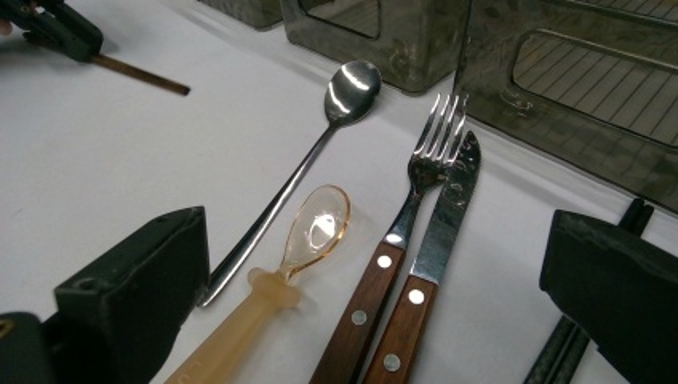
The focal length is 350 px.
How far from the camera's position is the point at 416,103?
9.20 inches

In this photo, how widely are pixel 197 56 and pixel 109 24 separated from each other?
161 millimetres

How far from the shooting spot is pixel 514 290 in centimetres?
14.5

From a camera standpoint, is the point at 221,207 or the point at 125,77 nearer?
the point at 221,207

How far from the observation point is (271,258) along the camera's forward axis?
16.7cm

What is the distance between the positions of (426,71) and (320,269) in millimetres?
148

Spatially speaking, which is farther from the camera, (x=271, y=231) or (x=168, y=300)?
(x=271, y=231)

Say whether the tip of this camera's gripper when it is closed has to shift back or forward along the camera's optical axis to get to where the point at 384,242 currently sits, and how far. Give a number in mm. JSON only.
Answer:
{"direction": "forward", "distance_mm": 45}

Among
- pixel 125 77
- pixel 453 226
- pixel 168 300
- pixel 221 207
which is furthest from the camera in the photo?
pixel 125 77

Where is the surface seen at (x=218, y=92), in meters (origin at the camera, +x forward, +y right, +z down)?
(0.269, -0.093, -0.078)

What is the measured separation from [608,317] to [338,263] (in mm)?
107

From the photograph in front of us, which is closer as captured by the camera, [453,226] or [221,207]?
[453,226]

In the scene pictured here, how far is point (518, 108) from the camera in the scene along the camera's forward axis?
187 millimetres

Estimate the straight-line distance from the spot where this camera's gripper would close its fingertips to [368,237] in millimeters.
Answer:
59

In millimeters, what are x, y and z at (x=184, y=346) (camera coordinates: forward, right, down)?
(142, -63, 64)

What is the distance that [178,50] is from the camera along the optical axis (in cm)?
32.6

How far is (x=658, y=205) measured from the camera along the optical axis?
0.536 feet

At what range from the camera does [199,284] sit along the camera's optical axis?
82 mm

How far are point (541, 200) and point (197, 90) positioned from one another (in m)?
0.250

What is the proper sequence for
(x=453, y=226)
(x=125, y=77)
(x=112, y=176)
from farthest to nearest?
(x=125, y=77) > (x=112, y=176) > (x=453, y=226)

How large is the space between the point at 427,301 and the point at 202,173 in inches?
5.84

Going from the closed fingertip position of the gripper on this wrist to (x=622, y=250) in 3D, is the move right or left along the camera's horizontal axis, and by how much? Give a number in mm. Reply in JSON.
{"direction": "right", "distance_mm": 46}

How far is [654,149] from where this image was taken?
0.150 metres

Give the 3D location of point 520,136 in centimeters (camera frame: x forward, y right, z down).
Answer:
(19.6, 10.3, -3.1)

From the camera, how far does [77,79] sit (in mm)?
308

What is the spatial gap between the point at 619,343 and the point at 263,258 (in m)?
0.135

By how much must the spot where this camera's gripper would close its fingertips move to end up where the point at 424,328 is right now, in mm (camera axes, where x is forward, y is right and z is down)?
(19, 24, 45)
